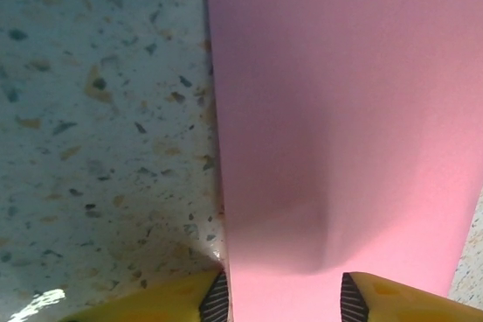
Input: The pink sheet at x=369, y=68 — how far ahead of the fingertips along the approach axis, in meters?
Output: 0.013 m
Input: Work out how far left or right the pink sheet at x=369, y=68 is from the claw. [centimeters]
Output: Right by 1.9 cm
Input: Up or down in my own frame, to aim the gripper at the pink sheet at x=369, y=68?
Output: Up
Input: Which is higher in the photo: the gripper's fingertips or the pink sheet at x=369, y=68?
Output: The pink sheet at x=369, y=68
